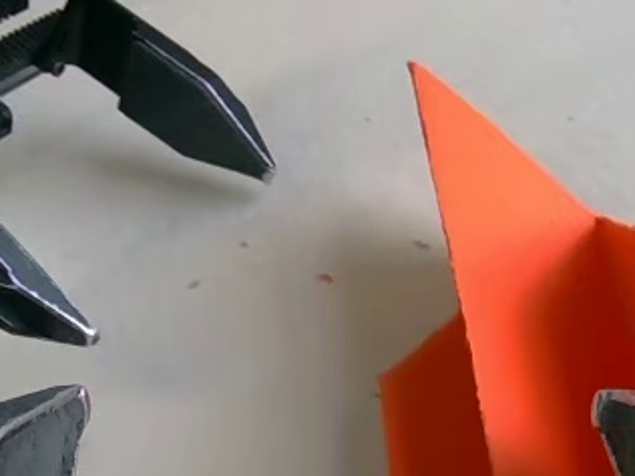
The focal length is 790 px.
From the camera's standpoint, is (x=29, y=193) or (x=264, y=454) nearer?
(x=264, y=454)

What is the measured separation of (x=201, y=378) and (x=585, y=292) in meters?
0.09

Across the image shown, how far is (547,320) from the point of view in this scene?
0.441 feet

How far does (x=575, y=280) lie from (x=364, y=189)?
0.08m

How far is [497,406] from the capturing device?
111mm

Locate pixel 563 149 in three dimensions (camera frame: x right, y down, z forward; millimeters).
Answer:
(62, -22, 201)

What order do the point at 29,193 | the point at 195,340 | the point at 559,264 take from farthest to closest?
the point at 29,193
the point at 195,340
the point at 559,264

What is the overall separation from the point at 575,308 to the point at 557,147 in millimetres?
71

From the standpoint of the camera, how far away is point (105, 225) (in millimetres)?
236

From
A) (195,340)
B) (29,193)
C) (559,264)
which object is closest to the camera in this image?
(559,264)

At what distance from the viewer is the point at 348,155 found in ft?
0.73

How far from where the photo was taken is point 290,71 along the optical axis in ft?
0.84

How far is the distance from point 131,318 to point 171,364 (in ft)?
0.07

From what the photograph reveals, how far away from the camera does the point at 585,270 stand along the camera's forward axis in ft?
0.49

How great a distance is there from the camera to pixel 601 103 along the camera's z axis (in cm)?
20.7

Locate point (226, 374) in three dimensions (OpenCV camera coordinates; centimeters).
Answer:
(-2.2, 3.3, 18.6)

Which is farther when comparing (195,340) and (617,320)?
(195,340)

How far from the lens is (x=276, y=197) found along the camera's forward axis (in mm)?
221

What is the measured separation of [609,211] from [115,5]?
5.65 inches

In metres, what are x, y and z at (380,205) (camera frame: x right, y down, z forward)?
(0.016, -0.008, 0.208)

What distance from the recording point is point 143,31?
226 mm

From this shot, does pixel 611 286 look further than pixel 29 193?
No

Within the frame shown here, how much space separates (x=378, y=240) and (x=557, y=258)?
0.06 meters
